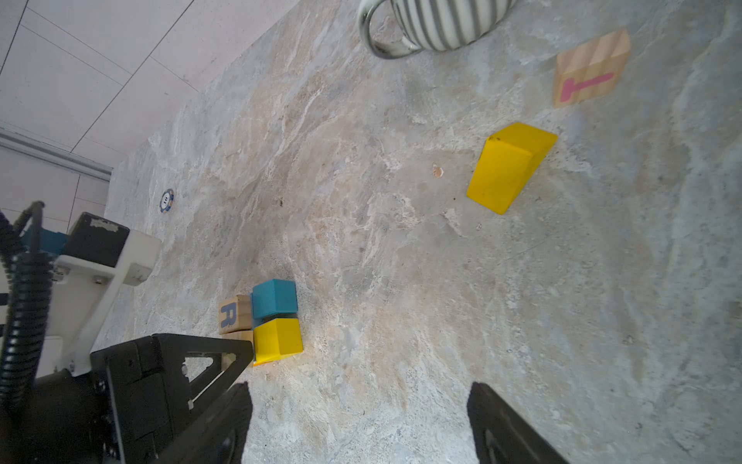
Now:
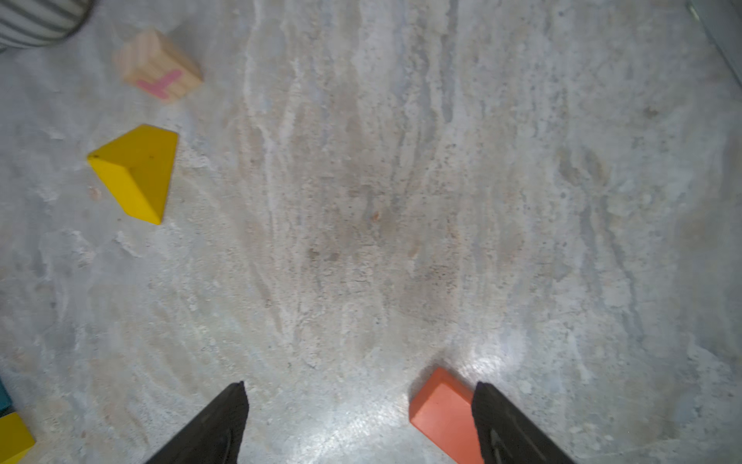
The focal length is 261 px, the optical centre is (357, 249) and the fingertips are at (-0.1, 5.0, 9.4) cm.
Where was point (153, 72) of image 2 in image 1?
[592, 72]
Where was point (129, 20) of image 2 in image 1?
[535, 32]
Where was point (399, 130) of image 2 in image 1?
out of view
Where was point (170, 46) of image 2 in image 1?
[627, 48]
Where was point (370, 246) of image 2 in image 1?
out of view
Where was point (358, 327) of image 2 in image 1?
out of view
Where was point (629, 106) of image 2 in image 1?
out of view
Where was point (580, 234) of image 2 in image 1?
out of view
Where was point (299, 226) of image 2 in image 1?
[721, 268]
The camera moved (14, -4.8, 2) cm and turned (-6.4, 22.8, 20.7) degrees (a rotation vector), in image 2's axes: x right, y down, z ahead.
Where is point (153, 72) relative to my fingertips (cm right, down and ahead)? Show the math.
Match in image 1: (592, 72)
Lens distortion: small
With the camera's turn undone = (592, 72) rotated by (6.4, -22.8, -20.7) degrees = (394, 17)
Parallax in x = 394 - 153 = 241 px
Pixels from centre = 394 - 357 = 37 px
Depth = (focal length * move right - pixels from centre * move ahead) / parallax = (261 * 14 - 37 * 2) / 241 = (3654 - 74) / 241 = 3580 / 241 = 14.9 cm
Right of the camera ≈ -11.6 cm
Down from the camera ≈ -9.5 cm
Offset = (right, down, depth) - fingertips = (-11.6, -9.5, 14.9) - (-0.1, 5.0, 9.4) = (-11.5, -14.5, 5.5) cm
Between the fingers? no
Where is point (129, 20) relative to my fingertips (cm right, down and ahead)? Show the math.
Match in image 1: (535, 32)
Lens distortion: small
With the camera's turn undone = (535, 32) rotated by (6.4, -22.8, -20.7) degrees = (337, -23)
Parallax in x = 337 - 129 = 208 px
Pixels from centre = 337 - 357 = -20 px
Depth = (focal length * move right - pixels from centre * move ahead) / parallax = (261 * 14 - (-20) * 2) / 208 = (3654 - (-40)) / 208 = 3694 / 208 = 17.8 cm
Right of the camera ≈ -15.4 cm
Down from the camera ≈ -14.7 cm
Offset = (right, down, depth) - fingertips = (-15.4, -14.7, 17.8) - (-0.1, 5.0, 9.4) = (-15.3, -19.7, 8.4) cm
Between the fingers? no
